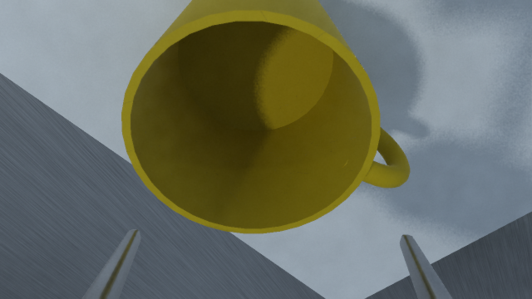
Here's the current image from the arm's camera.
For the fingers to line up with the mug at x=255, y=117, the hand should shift 10 mm to the left.
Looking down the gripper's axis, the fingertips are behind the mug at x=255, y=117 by 92 mm.
